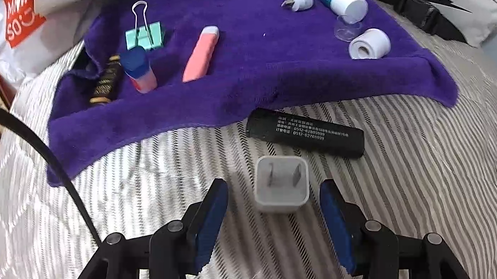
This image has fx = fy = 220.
Prompt: Subtracting the camera distance of the green binder clip from that of the white plug adapter, is the result negative or positive?
Response: Negative.

Prompt: Which way, left or right, is the wrong direction to pan the camera to centre the white roll?
Response: Left.

Prompt: Cutting a strip off one side of this photo to lose the blue-capped glue bottle at x=136, y=70 but keep the black rectangular bar, which side should I cut, left or right?
Response: Left.

Prompt: Which way would a fan aimed from the white roll at the white plug adapter push the air, right or left as seen by the camera?
Response: Left.

Prompt: In an unaltered print of this photo, which half, right or left, should you tell a friend to check for the blue-capped glue bottle at x=136, y=70?
Response: Left.

Prompt: To bring the black rectangular bar toward the green binder clip, should the gripper drag it leftward in the image?
Response: Yes.

